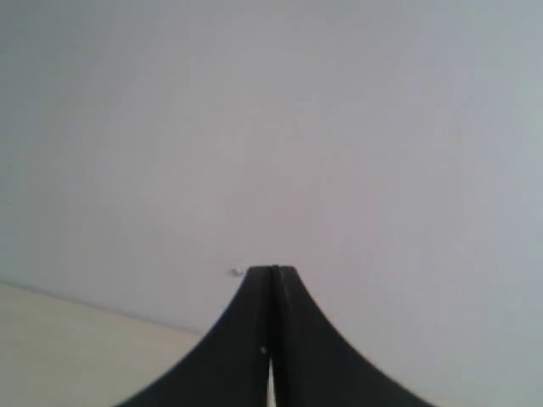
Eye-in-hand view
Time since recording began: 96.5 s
[request] How much distance separates the camera from the blank wall near (271,127)? (in inches)
[reply] ~25.8 inches
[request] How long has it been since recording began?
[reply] 96.5 seconds
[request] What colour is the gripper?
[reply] The gripper is black.
[request] What distance is the spot at pixel (522,337) from the camera at? (in inches)
[reply] ~31.5 inches
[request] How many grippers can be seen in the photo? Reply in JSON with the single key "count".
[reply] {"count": 1}
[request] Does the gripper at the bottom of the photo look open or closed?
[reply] It looks closed, or very nearly so.
[request] which is nearer, the spot at pixel (350,264) or the spot at pixel (138,65)
[reply] the spot at pixel (138,65)
[request] Estimate how far from the lens the spot at pixel (328,188) is. (in inches)
[reply] ~27.1 inches
